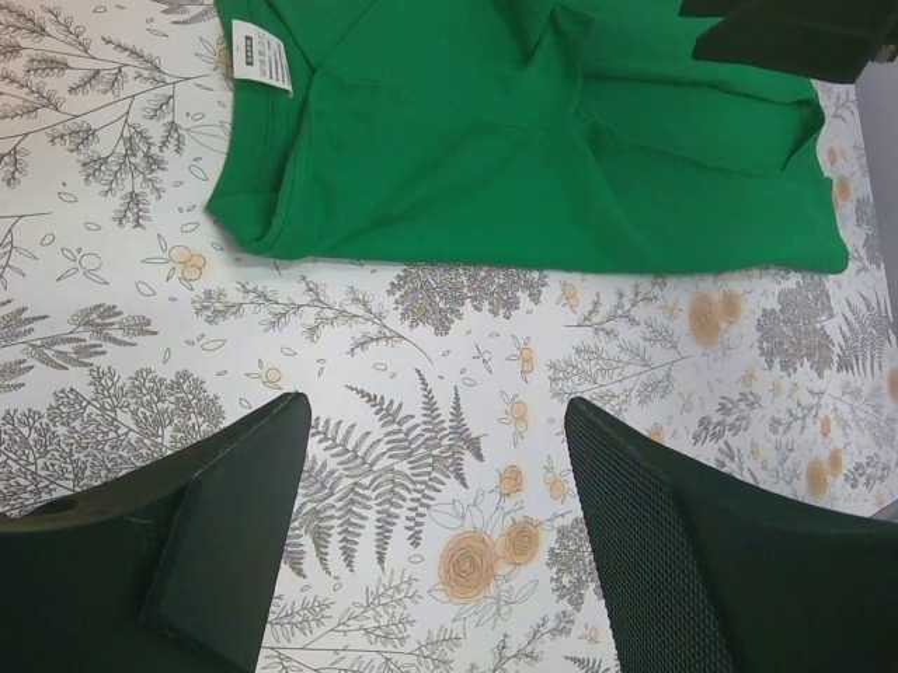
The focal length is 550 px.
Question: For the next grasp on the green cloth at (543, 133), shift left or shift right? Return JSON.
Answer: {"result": "right"}

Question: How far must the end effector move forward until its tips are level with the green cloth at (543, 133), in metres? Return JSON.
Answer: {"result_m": 0.254}

